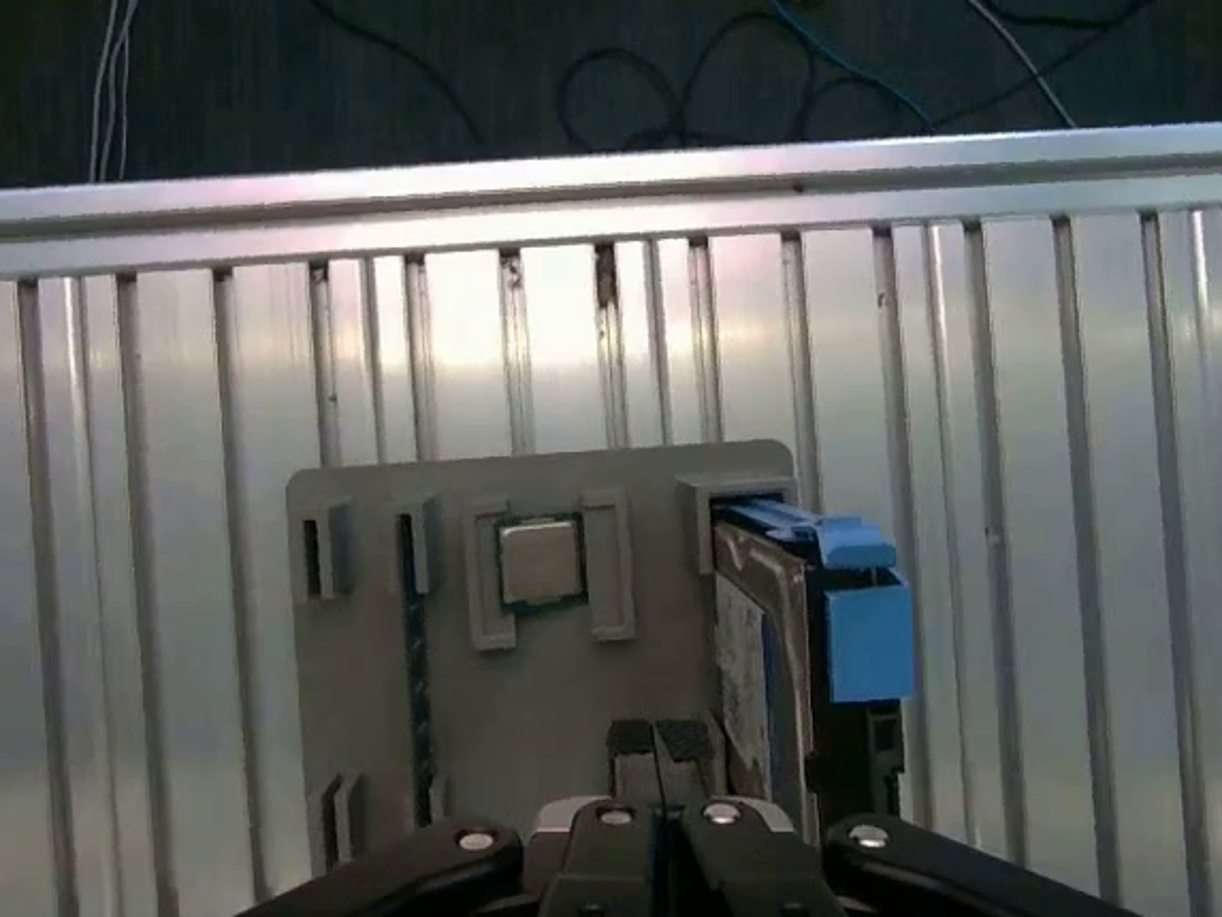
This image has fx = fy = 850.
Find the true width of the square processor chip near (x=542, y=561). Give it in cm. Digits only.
3.1

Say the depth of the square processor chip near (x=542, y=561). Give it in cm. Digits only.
33.6

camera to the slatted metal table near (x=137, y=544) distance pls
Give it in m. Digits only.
0.349

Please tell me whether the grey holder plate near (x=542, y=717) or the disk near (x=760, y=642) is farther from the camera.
grey holder plate

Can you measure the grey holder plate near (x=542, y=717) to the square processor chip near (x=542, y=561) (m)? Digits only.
0.065

